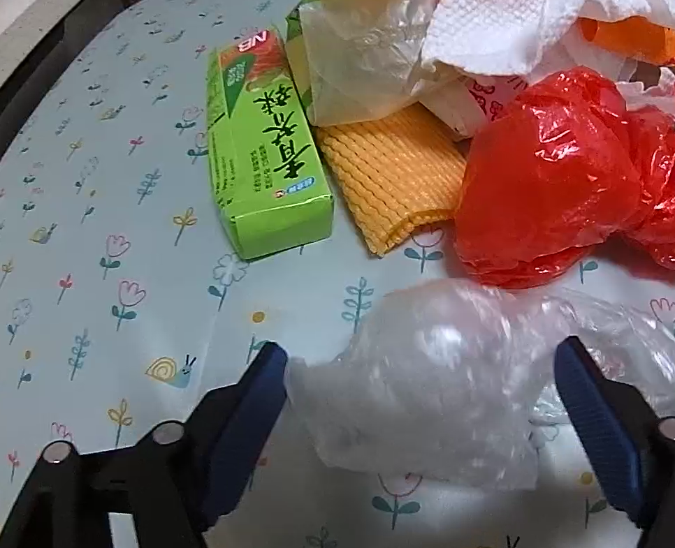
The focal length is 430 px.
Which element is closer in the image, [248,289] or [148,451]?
[148,451]

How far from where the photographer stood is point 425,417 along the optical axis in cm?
10.1

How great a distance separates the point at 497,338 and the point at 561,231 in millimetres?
42

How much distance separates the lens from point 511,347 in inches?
4.34

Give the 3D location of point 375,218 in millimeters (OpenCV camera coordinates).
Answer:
(15, -22, 167)

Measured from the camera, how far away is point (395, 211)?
0.534 feet

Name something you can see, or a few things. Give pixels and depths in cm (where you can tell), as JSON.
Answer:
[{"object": "crumpled clear plastic bag", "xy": [437, 382]}, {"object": "green carton", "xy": [270, 144], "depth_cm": 19.0}, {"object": "clear-wrapped packet", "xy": [361, 54]}, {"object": "table", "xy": [66, 305], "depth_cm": 18.8}, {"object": "folded orange cloth", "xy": [395, 180], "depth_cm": 16.8}]

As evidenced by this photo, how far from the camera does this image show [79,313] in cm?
18.4

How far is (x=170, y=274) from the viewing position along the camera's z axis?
0.187m

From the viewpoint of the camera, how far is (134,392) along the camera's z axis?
6.37 inches

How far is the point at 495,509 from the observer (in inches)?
4.80

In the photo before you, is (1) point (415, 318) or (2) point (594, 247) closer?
(1) point (415, 318)

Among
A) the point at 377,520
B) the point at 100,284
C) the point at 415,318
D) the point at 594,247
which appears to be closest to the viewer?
the point at 415,318

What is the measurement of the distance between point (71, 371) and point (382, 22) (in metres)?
0.202

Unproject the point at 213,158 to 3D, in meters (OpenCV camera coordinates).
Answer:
(-0.063, -0.056, 0.203)

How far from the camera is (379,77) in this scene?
6.16 inches

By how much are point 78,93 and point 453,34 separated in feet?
1.013

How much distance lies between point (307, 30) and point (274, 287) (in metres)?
0.104
